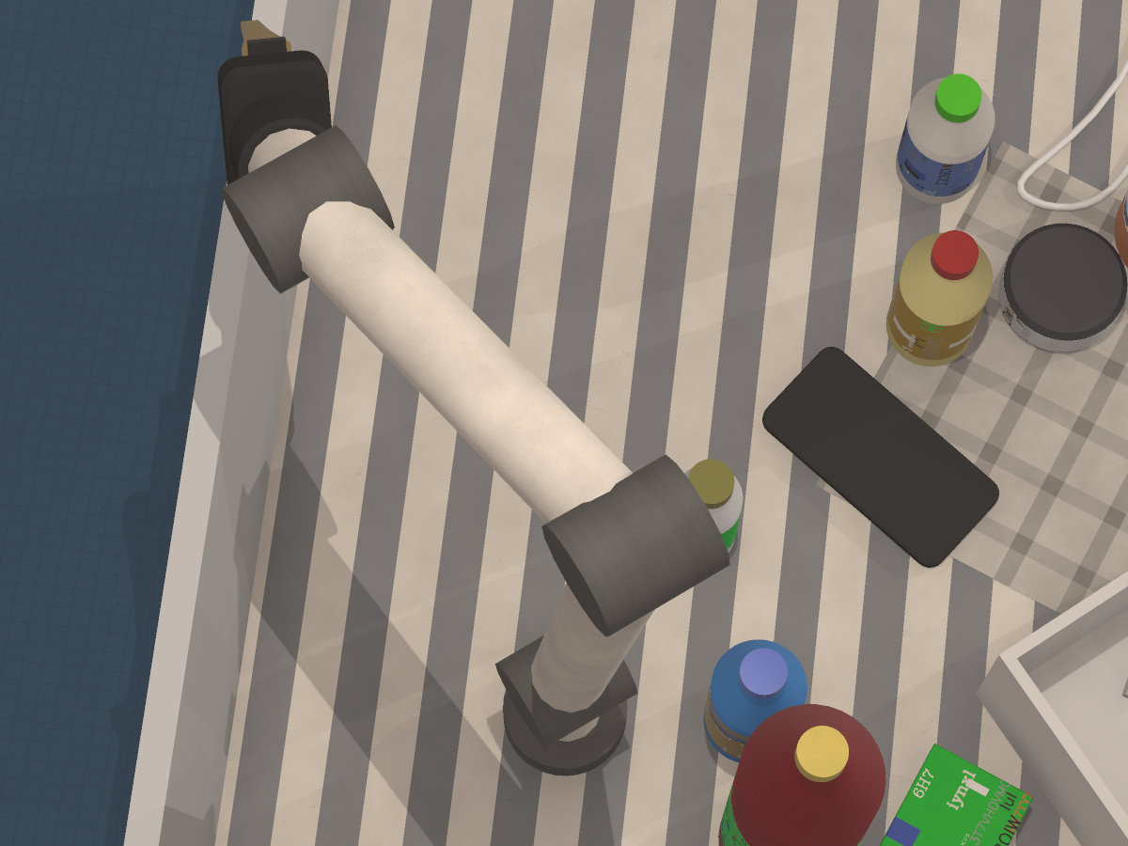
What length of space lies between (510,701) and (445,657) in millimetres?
68

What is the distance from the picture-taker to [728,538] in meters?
2.23

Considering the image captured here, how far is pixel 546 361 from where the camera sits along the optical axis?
2318 millimetres

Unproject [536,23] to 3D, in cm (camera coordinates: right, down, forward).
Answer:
(-2.0, -28.4, 239.0)

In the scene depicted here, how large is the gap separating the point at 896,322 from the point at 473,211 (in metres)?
0.31

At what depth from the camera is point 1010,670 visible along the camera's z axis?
84.09 inches

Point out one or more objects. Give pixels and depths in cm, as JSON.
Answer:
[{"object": "phone", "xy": [881, 457], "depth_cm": 229.2}]

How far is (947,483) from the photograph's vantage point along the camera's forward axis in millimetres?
2287

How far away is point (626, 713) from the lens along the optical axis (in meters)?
2.22

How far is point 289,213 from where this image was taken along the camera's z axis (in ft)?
5.63

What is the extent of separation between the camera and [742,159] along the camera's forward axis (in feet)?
7.75

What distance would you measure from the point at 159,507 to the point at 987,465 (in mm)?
926

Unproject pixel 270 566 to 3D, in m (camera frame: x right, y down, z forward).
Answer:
(-0.199, 0.097, 2.276)

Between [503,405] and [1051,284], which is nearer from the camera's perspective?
[503,405]

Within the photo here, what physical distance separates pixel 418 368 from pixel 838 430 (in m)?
0.68

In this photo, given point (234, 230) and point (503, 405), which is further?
point (234, 230)

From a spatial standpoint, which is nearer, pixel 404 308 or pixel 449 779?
pixel 404 308

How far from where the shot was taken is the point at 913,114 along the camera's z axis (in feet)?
7.45
